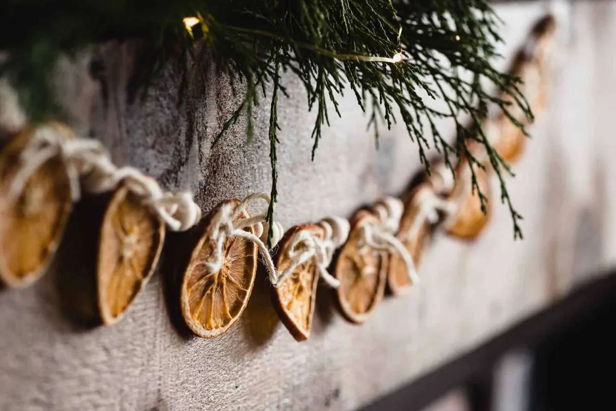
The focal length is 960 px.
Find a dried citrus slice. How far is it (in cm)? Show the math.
Position in the image: (126, 253)
Opposite edges: (111, 324), (136, 196)
Apparent span = sqrt((136 - 111)^2 + (324 - 196)^2) = 130 px
True span: about 5.9 cm
Depth = focal length * true span / apparent span = 960 * 5.9 / 130 = 43.6 cm
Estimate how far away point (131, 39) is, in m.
0.438
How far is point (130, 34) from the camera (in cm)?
44.0
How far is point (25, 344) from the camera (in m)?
0.417
